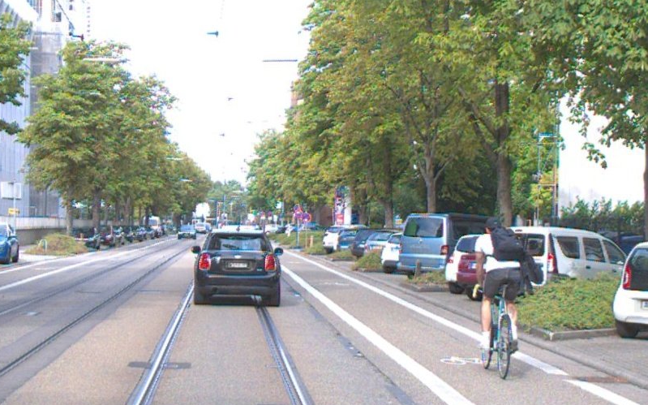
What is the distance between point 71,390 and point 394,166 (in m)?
53.3

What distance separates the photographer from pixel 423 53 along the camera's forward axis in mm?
40823

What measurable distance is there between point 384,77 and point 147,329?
30.4 metres

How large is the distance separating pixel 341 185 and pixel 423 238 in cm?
4113

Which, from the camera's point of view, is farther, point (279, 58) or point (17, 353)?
point (279, 58)

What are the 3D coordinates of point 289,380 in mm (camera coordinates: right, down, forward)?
(-349, 1714, 13259)

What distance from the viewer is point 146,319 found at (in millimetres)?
20851

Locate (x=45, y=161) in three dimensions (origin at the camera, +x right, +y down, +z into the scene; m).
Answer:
(-15.24, -2.11, 70.74)

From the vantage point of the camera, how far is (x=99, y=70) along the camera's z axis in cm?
7379

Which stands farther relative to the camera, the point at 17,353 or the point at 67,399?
the point at 17,353

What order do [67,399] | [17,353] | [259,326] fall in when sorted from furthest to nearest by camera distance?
[259,326] > [17,353] > [67,399]

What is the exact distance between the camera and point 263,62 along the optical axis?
6109 centimetres

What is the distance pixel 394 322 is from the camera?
21.8 m

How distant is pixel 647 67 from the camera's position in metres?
20.6

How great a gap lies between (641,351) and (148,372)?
292 inches

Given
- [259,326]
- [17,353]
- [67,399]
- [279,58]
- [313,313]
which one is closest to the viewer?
[67,399]

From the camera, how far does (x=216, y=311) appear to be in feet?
75.7

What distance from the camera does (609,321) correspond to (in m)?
21.8

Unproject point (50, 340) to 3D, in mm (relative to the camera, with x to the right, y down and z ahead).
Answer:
(-3606, 1733, 17056)

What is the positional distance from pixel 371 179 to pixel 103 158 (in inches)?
679

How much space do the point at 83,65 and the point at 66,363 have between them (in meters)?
60.5

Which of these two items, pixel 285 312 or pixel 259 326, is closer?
pixel 259 326

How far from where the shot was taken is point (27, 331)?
18.3 meters
